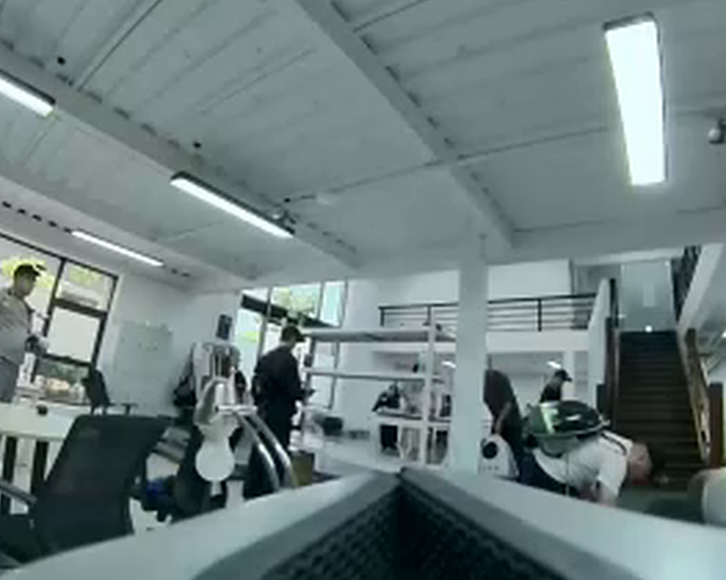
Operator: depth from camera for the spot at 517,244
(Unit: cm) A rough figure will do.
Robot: Around 401 centimeters.
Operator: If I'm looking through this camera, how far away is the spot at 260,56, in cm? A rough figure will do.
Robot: The spot at 260,56 sits about 226 centimeters away.
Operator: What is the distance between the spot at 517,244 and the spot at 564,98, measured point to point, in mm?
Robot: That's roughly 1977 millimeters.
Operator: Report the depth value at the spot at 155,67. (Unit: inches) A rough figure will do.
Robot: Depth: 95 inches.
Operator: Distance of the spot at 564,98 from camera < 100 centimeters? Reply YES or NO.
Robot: NO
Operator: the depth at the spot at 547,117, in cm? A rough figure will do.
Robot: 238 centimeters, roughly.
